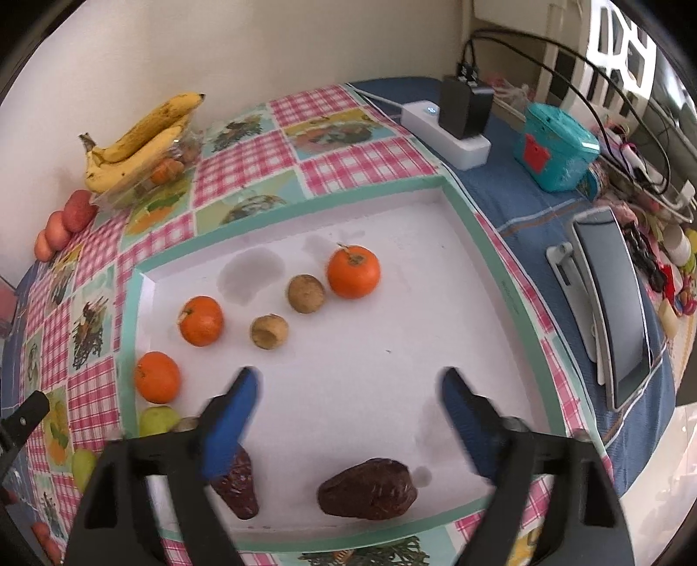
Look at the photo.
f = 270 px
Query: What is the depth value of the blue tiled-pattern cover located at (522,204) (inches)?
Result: 8.6 inches.
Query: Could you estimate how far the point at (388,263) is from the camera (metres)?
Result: 0.200 metres.
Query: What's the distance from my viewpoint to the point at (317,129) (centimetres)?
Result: 29.9 centimetres.
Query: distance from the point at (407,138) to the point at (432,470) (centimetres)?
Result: 31.6 centimetres.
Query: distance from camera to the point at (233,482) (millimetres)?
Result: 120 millimetres.
